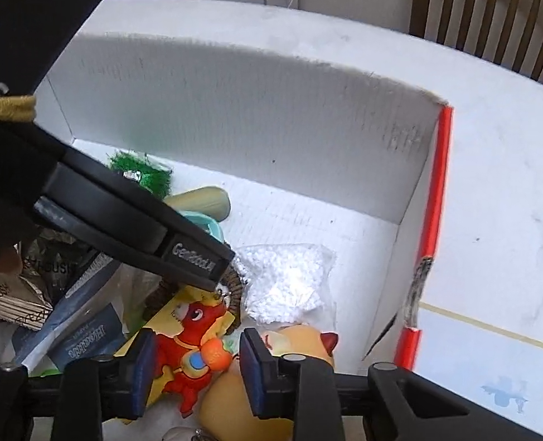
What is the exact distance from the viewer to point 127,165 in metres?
0.296

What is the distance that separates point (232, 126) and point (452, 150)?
7.39 inches

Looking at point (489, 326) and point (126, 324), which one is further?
point (489, 326)

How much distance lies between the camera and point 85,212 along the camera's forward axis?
0.103m

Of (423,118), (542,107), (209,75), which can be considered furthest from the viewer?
(542,107)

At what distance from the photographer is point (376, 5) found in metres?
0.976

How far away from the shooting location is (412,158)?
223mm

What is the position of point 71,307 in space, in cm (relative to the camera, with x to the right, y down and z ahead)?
(-9.3, 4.1, 17.7)

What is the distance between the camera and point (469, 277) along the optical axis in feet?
0.841

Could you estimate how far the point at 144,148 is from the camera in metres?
0.297

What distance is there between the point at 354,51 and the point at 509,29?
70.0 centimetres

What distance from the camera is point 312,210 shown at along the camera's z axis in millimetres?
279

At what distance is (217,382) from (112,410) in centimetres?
10.1

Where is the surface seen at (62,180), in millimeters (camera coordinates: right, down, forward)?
(-55, -11, 100)

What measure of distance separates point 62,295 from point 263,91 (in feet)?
0.499

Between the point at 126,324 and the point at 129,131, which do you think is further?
the point at 129,131

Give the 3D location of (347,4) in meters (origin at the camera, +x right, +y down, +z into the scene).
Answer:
(0.222, -0.573, 1.002)

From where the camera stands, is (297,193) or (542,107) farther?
(542,107)

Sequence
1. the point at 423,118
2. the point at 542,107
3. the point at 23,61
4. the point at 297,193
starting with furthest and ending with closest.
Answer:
the point at 542,107 → the point at 297,193 → the point at 423,118 → the point at 23,61

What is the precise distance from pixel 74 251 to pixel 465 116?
334 millimetres

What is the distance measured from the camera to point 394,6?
95.8 centimetres

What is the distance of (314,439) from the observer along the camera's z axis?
0.208 feet

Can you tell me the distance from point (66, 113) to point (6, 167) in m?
0.228
